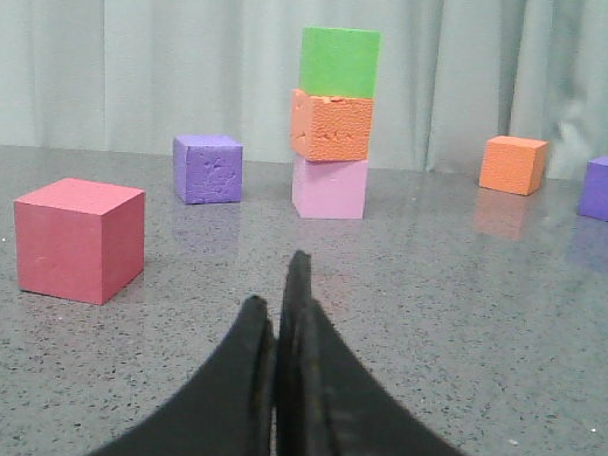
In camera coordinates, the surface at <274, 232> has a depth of 51.5 centimetres.
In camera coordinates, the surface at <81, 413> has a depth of 26.4 centimetres.
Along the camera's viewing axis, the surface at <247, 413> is 7.5 centimetres out.
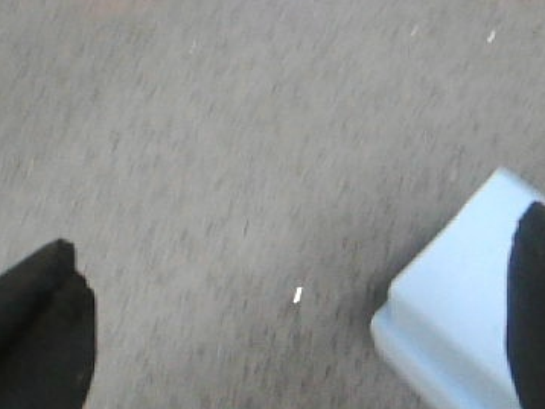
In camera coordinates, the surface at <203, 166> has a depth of 41.5 centimetres.
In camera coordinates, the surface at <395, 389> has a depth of 35.0 centimetres.
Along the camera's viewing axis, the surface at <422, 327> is 25.6 centimetres out.
